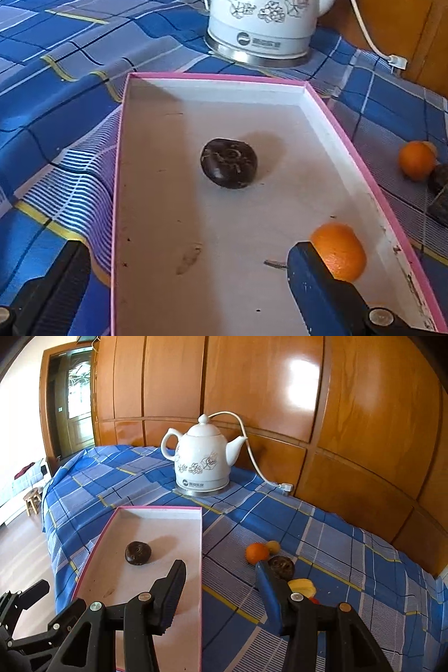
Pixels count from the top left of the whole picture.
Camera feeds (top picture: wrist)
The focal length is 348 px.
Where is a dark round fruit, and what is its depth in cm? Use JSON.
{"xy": [228, 162], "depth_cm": 24.4}
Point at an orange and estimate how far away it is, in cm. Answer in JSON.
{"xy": [342, 251], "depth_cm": 17.9}
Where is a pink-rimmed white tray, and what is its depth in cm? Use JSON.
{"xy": [129, 189], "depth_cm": 24.7}
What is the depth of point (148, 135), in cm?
29.7
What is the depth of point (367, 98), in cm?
39.6
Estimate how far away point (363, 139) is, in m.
0.329
